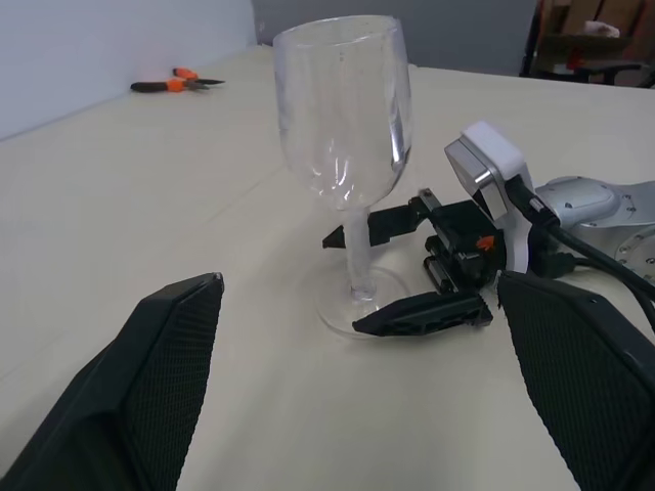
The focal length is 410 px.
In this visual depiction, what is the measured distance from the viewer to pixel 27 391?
0.244 metres

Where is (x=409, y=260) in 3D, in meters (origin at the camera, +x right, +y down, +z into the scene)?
(0.065, 0.010, 0.322)

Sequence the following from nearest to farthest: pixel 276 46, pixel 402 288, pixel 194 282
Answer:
pixel 194 282, pixel 276 46, pixel 402 288

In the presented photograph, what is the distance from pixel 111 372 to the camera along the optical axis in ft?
0.201

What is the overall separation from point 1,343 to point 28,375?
0.042 m

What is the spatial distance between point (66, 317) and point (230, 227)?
0.473ft

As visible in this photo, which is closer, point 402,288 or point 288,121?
point 288,121

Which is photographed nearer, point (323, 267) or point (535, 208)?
point (535, 208)

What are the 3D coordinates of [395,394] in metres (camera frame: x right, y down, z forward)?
(0.040, 0.086, 0.235)

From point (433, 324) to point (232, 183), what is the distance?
267 mm

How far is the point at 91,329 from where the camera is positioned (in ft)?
0.912

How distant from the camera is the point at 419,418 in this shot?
0.733ft

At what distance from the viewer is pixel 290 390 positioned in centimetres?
24.0

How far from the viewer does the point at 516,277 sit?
96 mm

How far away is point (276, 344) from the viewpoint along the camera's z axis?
0.869ft

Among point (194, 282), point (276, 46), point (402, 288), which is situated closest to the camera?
point (194, 282)

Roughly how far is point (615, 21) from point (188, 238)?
1.635 metres

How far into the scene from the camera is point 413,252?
32.9cm

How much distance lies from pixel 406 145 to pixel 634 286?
14.7 cm

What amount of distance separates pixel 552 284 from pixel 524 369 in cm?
2.1

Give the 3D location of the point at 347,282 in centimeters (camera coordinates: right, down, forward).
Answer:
(1.5, 2.7, 30.5)

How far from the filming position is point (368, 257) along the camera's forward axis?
27.1cm

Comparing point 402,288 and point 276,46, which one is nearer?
point 276,46
